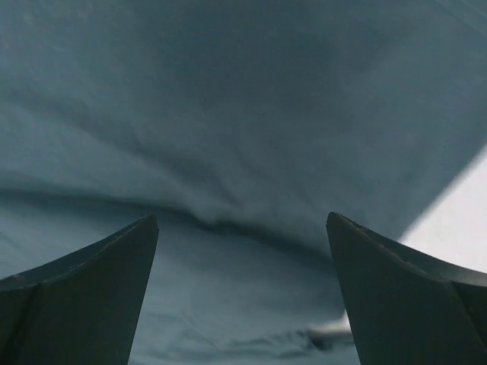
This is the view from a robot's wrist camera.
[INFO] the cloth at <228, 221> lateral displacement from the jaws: 0.4 inches to the left
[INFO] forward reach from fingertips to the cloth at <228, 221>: 1.9 inches
